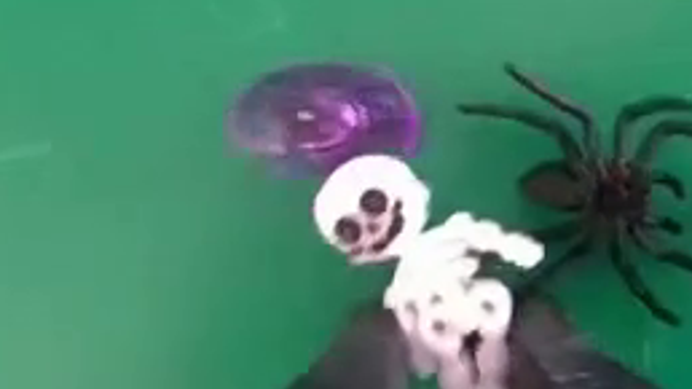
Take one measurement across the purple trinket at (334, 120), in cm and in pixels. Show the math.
Actual size ≈ 2.4 cm
Edges: (229, 120), (419, 120)
Apparent size = 419 - 229 = 190 px
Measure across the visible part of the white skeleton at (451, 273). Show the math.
Actual size ≈ 2.7 cm
Edges: (378, 155), (506, 360)
Apparent size = sqrt((506 - 378)^2 + (360 - 155)^2) = 242 px
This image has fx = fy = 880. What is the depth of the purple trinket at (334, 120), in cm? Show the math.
Depth = focal length * actual size / apparent size = 880 * 2.4 / 190 = 11.1 cm
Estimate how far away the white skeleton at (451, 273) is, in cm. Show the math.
Depth = focal length * actual size / apparent size = 880 * 2.7 / 242 = 9.8 cm
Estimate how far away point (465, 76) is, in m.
0.105
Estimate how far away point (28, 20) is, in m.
0.116
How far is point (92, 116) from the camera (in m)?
0.114
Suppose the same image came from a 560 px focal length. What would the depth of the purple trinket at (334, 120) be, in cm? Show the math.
Depth = focal length * actual size / apparent size = 560 * 2.4 / 190 = 7.1 cm
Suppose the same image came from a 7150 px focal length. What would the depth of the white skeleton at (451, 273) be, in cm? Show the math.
Depth = focal length * actual size / apparent size = 7150 * 2.7 / 242 = 79.8 cm
